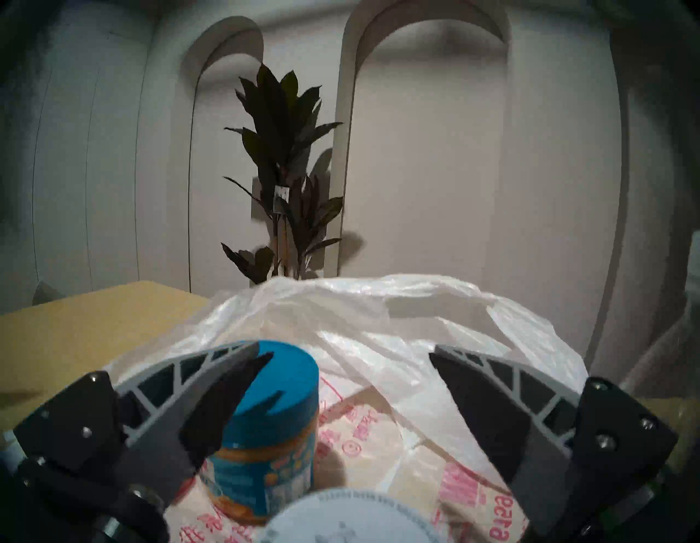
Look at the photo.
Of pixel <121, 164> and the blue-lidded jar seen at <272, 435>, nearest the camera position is the blue-lidded jar seen at <272, 435>.
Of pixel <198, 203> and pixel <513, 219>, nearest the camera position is pixel <513, 219>.
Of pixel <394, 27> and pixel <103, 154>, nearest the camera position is pixel <394, 27>.
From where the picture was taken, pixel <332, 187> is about 1.36 metres away.
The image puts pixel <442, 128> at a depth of 1.27 metres.
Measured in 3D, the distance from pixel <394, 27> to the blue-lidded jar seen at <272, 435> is 1.84 metres.
